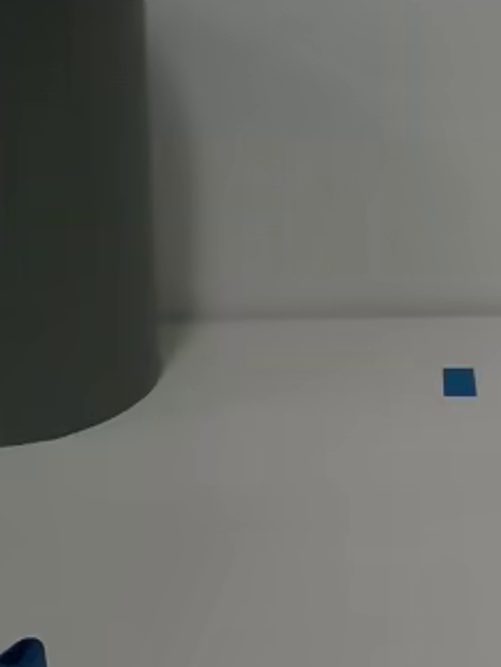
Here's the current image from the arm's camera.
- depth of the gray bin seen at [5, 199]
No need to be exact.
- Approximately 44 centimeters.
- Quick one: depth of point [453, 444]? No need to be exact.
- The depth is 44 centimeters.
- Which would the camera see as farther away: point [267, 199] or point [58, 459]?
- Point [267, 199] is farther.
